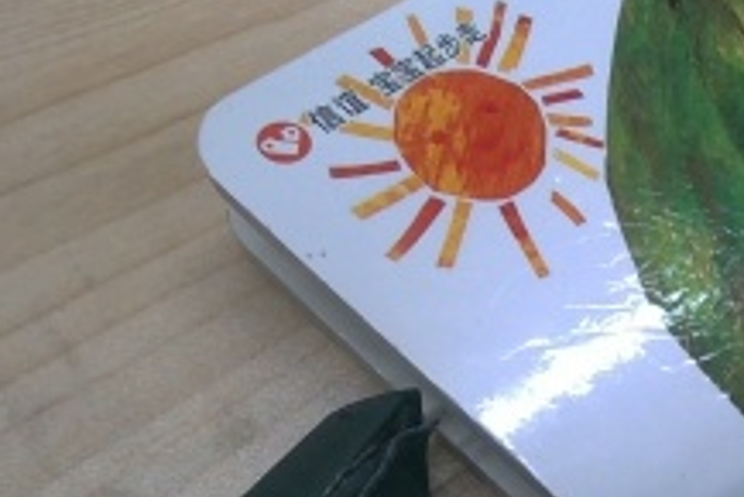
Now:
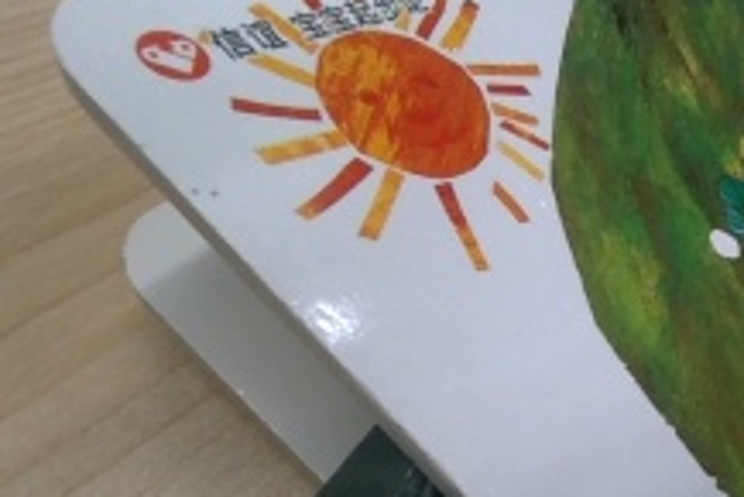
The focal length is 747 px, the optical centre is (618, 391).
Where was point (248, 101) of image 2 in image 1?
moved
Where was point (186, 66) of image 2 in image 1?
moved
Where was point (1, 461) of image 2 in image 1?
[192, 218]
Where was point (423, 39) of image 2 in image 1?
moved
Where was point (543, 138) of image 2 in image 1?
moved
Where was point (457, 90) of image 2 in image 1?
moved
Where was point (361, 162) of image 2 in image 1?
moved
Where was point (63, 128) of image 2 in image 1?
out of view
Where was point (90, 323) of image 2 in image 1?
hidden
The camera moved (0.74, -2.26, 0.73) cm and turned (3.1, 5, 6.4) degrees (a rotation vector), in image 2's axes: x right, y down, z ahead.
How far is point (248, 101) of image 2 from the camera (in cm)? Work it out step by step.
Same point in image 1: it moved, so can't triangulate
Depth by eye ≈ 7.7 cm
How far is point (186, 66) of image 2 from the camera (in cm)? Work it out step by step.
Same point in image 1: it moved, so can't triangulate
Depth by eye ≈ 7.5 cm
